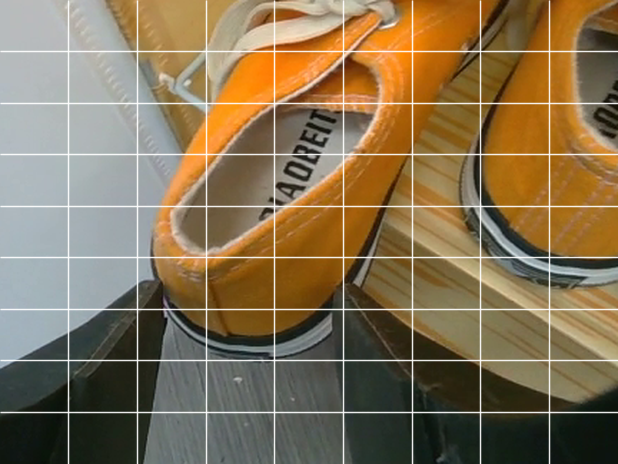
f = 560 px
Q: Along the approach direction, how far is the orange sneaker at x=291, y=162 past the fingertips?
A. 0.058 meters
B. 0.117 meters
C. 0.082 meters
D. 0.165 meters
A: A. 0.058 meters
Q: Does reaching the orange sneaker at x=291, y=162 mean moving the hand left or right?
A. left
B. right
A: B. right
